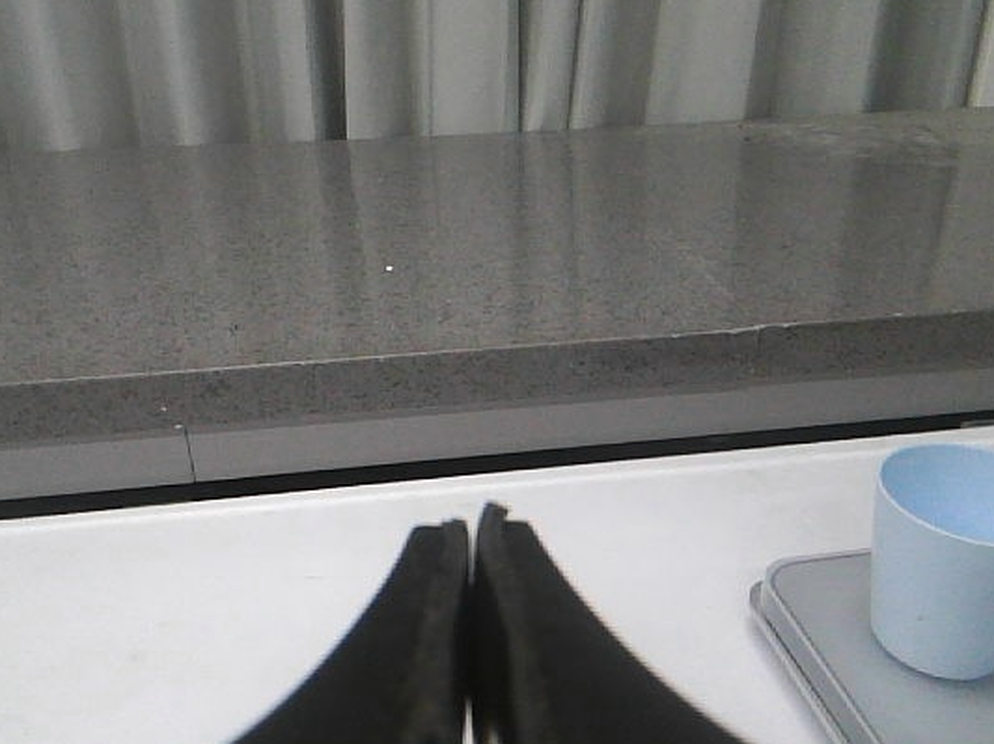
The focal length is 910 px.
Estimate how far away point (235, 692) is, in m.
0.446
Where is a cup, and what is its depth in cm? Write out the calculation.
Location: (966, 519)
Endpoints: (958, 679), (974, 449)
Size in pixels = √((974 - 958)² + (679 - 449)²) = 231 px
Real size ≈ 9.9 cm
Depth = focal length · real size / size in pixels = 910 · 9.9 / 231 = 39.0 cm
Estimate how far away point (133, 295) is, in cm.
65.4
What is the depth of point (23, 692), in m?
0.447
